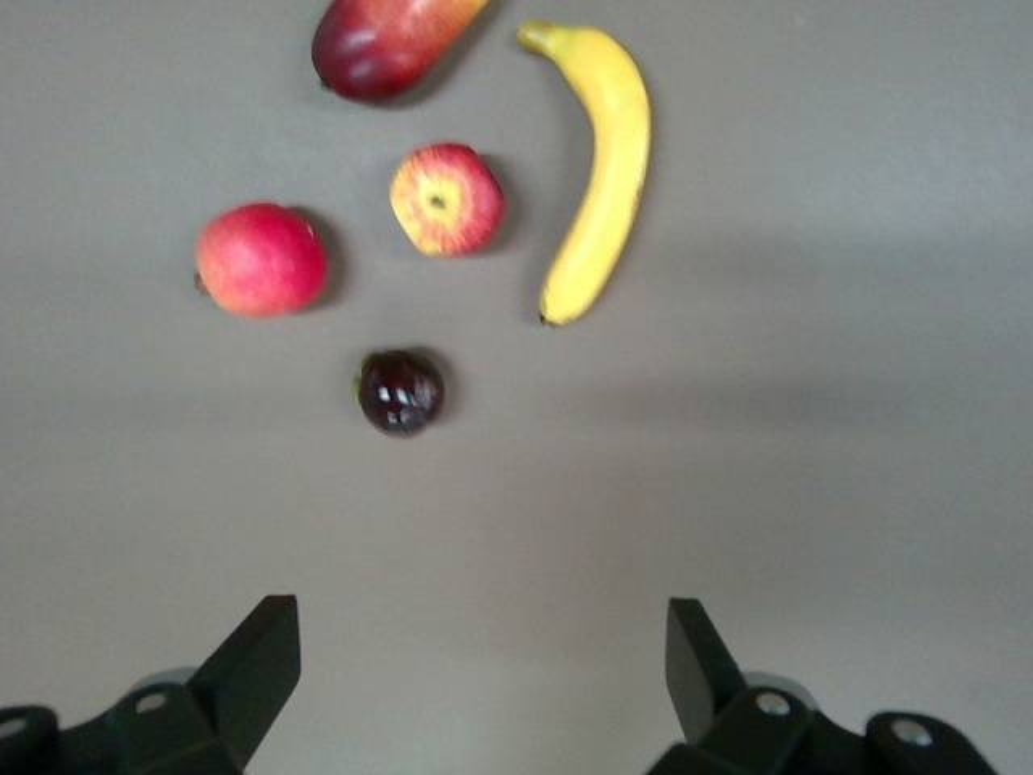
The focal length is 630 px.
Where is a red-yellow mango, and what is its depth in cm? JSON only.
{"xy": [384, 41], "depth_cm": 36.2}
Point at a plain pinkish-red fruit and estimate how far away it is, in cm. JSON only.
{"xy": [260, 259], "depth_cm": 38.6}
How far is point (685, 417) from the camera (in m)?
0.464
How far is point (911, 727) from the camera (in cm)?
9.6
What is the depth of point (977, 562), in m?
0.477
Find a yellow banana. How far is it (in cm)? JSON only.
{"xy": [602, 160], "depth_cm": 38.7}
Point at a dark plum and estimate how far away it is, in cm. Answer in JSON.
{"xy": [399, 391], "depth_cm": 42.1}
